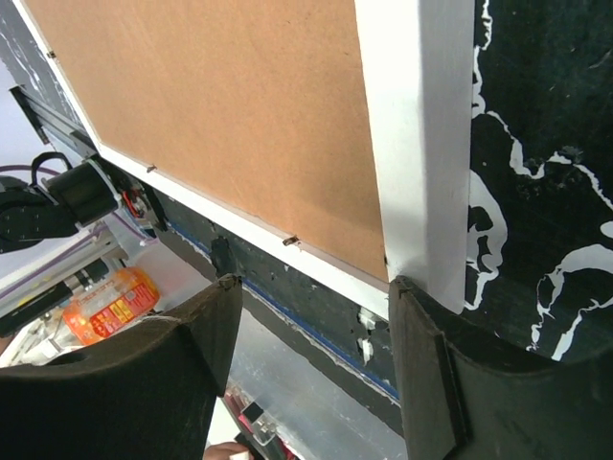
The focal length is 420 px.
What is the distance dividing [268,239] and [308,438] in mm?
458

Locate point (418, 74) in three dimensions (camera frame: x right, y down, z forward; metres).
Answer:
(0.027, -0.037, 0.098)

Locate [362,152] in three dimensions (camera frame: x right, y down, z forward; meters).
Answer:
(0.019, -0.025, 0.136)

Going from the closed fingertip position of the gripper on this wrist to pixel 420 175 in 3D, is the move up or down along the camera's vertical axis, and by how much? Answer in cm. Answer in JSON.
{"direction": "up", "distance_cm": 3.4}

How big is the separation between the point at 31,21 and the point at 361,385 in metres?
0.356

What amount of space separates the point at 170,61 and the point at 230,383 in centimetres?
74.4

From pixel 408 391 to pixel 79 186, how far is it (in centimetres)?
45.6

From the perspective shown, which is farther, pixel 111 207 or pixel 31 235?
pixel 111 207

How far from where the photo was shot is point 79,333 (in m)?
0.732

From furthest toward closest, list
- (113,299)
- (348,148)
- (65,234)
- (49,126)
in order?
(113,299) > (49,126) > (65,234) > (348,148)

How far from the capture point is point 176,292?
26.34 inches

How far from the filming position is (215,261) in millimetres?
360

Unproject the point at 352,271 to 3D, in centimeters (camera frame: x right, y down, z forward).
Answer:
(2.0, 1.8, 17.7)

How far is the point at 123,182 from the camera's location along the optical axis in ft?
1.561

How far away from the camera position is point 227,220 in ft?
0.798

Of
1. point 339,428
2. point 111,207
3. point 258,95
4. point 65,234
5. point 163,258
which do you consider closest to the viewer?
point 258,95

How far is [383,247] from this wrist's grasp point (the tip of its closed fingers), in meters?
0.030

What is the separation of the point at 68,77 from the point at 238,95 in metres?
0.227

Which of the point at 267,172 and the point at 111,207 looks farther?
the point at 111,207

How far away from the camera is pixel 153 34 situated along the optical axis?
191 millimetres

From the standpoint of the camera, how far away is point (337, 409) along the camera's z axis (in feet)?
1.264

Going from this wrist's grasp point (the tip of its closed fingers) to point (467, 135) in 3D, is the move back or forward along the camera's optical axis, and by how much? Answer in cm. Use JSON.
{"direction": "back", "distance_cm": 2.8}

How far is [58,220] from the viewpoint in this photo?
17.52 inches

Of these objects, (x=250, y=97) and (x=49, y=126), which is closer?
(x=250, y=97)

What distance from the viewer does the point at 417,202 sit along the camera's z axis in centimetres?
12.1

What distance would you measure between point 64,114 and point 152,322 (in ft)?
1.712

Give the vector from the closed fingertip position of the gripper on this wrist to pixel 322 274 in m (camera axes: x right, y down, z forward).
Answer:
(0.005, 0.002, 0.044)
